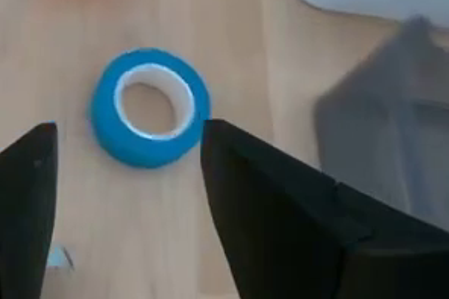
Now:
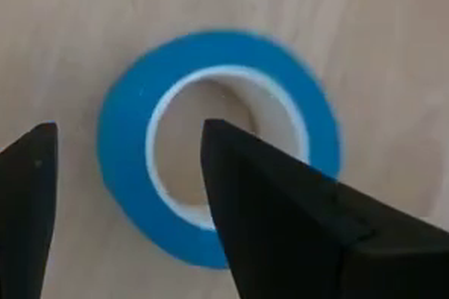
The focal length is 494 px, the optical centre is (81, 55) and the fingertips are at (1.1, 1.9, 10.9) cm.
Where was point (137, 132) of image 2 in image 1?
[110, 102]
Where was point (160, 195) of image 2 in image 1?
[131, 129]
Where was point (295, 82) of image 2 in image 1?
[177, 66]
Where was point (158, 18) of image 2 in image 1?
[104, 57]
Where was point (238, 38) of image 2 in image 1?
[144, 51]
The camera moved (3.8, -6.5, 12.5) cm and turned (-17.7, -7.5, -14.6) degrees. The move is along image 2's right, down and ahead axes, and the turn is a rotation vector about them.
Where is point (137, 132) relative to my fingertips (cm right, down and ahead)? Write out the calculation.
Same point in image 1: (110, 102)
Lens distortion: small
Corrected for the turn = (110, 102) rotated by (17.7, 7.5, 14.6) degrees = (183, -37)
Disparity in y = -37 - 132 = -169 px
Pixels from centre = -37 - 55 = -92 px
Depth = (focal length * move down - pixels from centre * move ahead) / disparity = (494 * (-6.5) - (-92) * 12.5) / (-169) = (-3211 - (-1150)) / (-169) = -2061 / (-169) = 12.2 cm
Right of the camera = (x - centre x) * depth / focal length = (137 - 81) * 12.2 / 494 = 1.4 cm
Down from the camera = (y - centre y) * depth / focal length = (132 - 55) * 12.2 / 494 = 1.9 cm
Offset = (right, down, depth) - fingertips = (1.4, 1.9, 12.2) - (1.1, 1.9, 10.9) = (0.3, 0.0, 1.3) cm
Would the fingertips close on that exact spot? maybe
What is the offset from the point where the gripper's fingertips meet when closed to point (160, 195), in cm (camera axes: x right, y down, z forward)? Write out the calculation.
Same point in image 1: (131, 129)
Lens distortion: small
Corrected for the turn = (131, 129) rotated by (17.7, 7.5, 14.6) degrees = (196, -5)
Disparity in y = -5 - 195 = -200 px
Pixels from centre = -5 - 55 = -60 px
Depth = (focal length * move down - pixels from centre * move ahead) / disparity = (494 * (-6.5) - (-60) * 12.5) / (-200) = (-3211 - (-750)) / (-200) = -2461 / (-200) = 12.3 cm
Right of the camera = (x - centre x) * depth / focal length = (160 - 81) * 12.3 / 494 = 2.0 cm
Down from the camera = (y - centre y) * depth / focal length = (195 - 55) * 12.3 / 494 = 3.5 cm
Offset = (right, down, depth) - fingertips = (2.0, 3.5, 12.3) - (1.1, 1.9, 10.9) = (0.9, 1.6, 1.4) cm
Would the fingertips close on that exact spot? no
